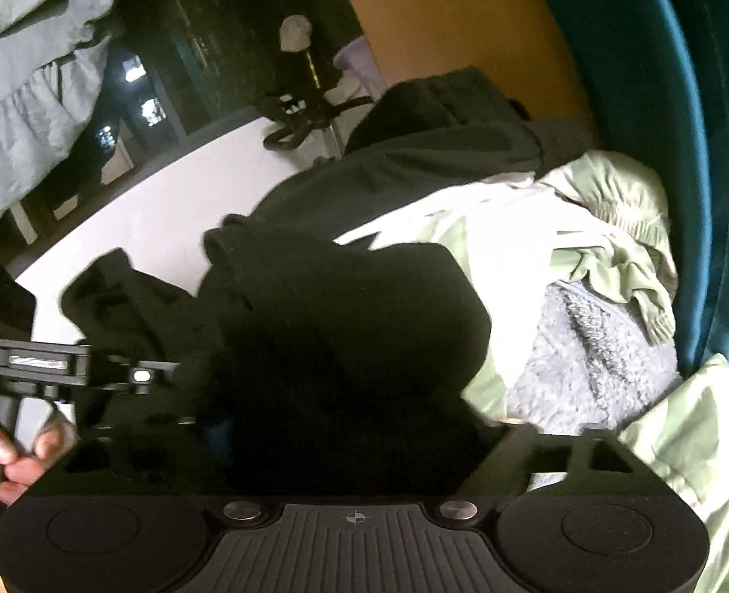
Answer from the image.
The estimated depth of point x=555, y=146 from the camera is 0.18 m.
Point x=326, y=65 is at a depth of 1.27 m.
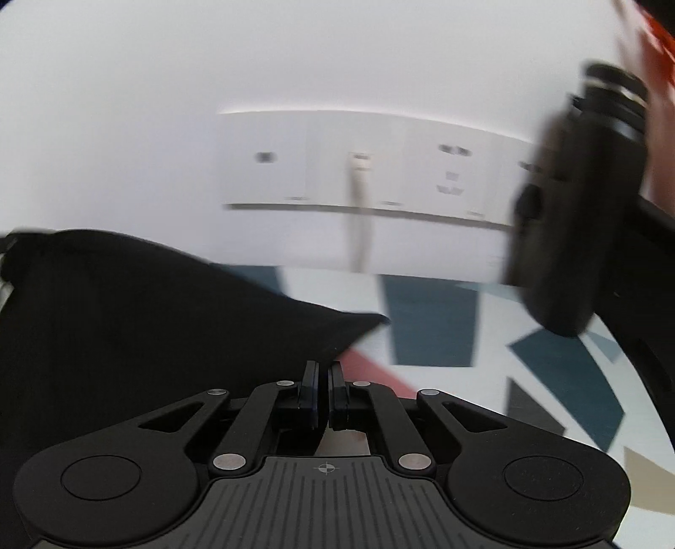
The estimated depth of point x=117, y=141 from the camera is 0.25 m.
Point x=410, y=387 is at a depth of 0.18 m.
